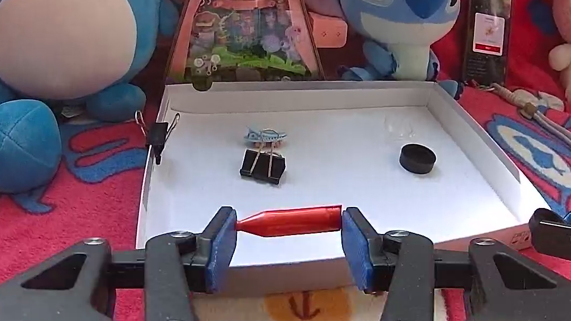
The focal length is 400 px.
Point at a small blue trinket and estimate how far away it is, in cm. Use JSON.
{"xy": [265, 135], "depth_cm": 35.6}
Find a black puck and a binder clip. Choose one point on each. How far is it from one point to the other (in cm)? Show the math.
Black puck: pixel (419, 159), depth ~ 34.7 cm
Binder clip: pixel (263, 164), depth ~ 31.9 cm
Difference across the image ~ 13.9 cm
Depth difference = 34.7 - 31.9 = 2.8 cm
Distance = sqrt(difference across the image**2 + depth difference**2) = sqrt(13.9**2 + 2.8**2) = 14.2 cm
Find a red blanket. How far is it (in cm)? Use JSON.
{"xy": [2, 211], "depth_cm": 24.7}
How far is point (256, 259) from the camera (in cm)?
25.0
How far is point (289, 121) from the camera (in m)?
0.401
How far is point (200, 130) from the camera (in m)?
0.371
